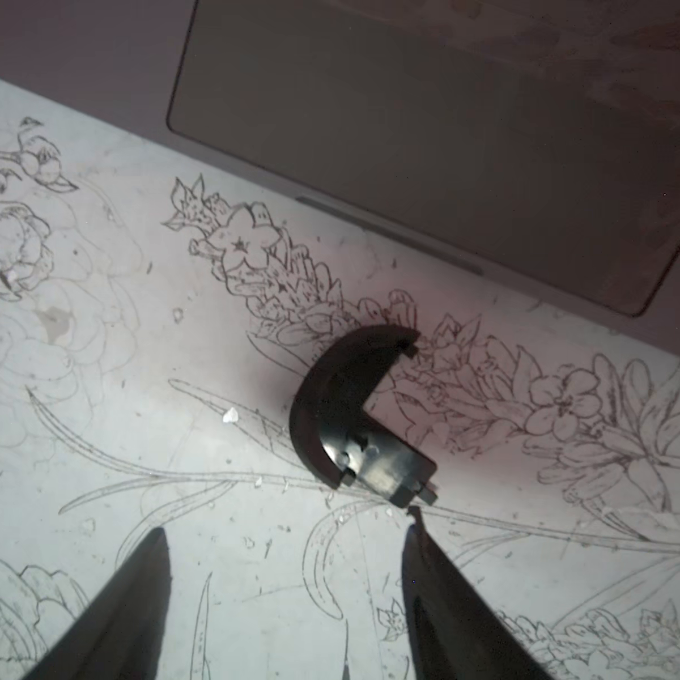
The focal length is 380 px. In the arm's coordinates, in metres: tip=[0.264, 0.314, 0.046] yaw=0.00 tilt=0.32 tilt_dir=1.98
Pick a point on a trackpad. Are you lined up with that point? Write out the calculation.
Trackpad: at (458, 118)
Spot straight below the gripper: (301, 470)
Offset right in the picture: about 0.040 m
Offset up in the picture: about 0.101 m
Picture right, in the arm's axes = (cos(yaw), sin(yaw)) = (cos(0.00), sin(0.00)) = (1.000, 0.000)
Picture up, in the arm's axes = (-sin(yaw), cos(yaw)) = (0.000, 1.000)
Move = offset right * picture right + offset up * picture up = 0.040 * (1.000, 0.000) + 0.101 * (0.000, 1.000) = (0.040, 0.101) m
Goal = tip + move = (0.264, 0.314) + (0.040, 0.101) = (0.304, 0.415) m
Length of the move = sqrt(0.040^2 + 0.101^2) = 0.109 m
Lined up (within 0.02 m)? 0.109 >= 0.02, so no
